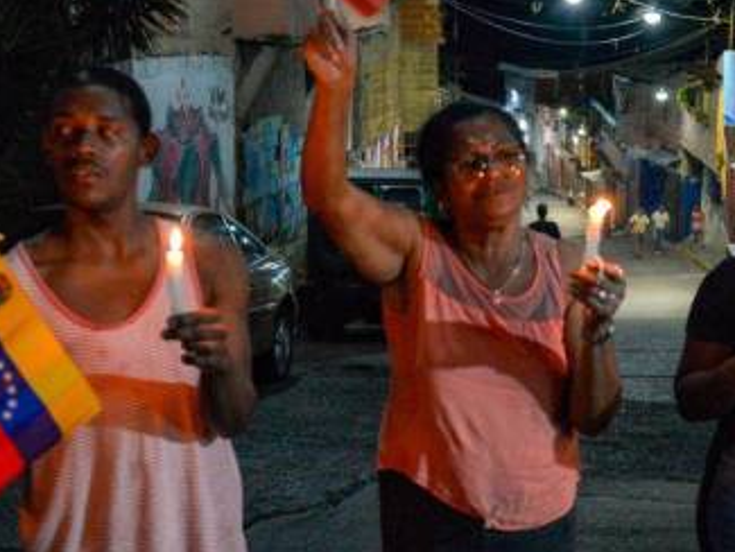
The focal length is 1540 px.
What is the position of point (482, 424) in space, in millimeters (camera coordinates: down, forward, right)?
(324, 3352, 253)

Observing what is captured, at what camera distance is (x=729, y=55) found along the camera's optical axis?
36.9 m

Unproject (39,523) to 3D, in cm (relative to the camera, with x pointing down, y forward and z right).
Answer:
(52, 323, -68)

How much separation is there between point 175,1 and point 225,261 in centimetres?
1095

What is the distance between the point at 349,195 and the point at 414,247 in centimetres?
22

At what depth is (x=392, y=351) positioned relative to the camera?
3.53 meters

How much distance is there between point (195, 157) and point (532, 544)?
13649 mm

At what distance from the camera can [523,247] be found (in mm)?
3480

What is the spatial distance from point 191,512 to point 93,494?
0.67 ft

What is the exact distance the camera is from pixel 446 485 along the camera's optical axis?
11.0ft

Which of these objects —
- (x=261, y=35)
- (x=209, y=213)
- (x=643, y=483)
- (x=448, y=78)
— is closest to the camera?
(x=643, y=483)

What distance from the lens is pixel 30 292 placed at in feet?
10.6

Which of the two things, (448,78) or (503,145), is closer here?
(503,145)

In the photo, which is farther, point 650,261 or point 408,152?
point 650,261

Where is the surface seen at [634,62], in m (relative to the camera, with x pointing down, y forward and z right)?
(-8.02, 58.14, 10.05)

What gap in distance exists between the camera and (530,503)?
337cm

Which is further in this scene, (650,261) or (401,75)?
(650,261)

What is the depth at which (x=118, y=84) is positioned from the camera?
11.0ft

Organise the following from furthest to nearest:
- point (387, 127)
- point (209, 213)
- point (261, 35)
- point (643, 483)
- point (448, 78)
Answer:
point (448, 78)
point (387, 127)
point (261, 35)
point (209, 213)
point (643, 483)

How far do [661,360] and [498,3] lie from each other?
55120 mm

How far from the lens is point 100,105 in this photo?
3.26 meters

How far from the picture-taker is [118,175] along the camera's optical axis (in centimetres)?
329

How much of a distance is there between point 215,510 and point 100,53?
10.6 metres
